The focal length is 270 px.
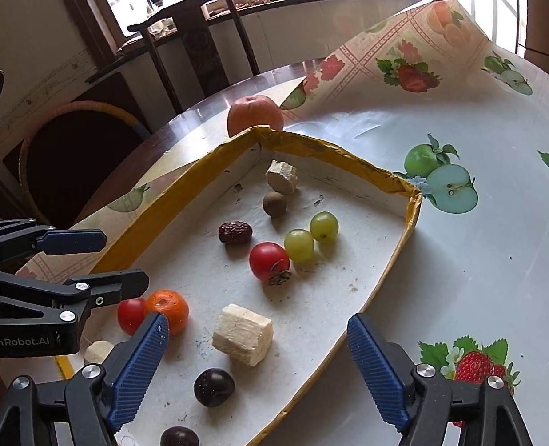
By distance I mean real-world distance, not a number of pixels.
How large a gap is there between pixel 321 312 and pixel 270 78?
56.3 cm

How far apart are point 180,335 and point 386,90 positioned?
37.7 cm

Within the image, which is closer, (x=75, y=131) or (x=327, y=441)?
(x=327, y=441)

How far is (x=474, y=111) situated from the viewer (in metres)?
0.255

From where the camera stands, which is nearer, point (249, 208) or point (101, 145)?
point (249, 208)

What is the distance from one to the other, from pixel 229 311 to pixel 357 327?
3.69 inches

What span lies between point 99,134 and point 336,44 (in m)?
1.212

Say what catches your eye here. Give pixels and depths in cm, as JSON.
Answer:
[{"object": "table", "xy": [471, 291], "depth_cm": 17.2}, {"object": "apple", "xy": [255, 114], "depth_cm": 29.7}, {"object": "dark plum", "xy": [214, 387], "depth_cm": 14.6}]

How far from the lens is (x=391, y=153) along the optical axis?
276mm

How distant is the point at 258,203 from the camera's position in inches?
10.55

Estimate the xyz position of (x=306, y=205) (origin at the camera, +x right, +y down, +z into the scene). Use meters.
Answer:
(0.030, -0.017, 0.256)

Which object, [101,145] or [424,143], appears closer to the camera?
[424,143]

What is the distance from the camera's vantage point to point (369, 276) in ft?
0.651

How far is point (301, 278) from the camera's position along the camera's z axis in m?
0.210

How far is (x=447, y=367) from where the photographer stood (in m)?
0.144

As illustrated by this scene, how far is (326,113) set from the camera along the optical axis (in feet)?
1.122

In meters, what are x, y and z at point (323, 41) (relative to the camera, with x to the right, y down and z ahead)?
(0.248, -0.881, 1.101)

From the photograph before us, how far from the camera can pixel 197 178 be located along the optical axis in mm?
257
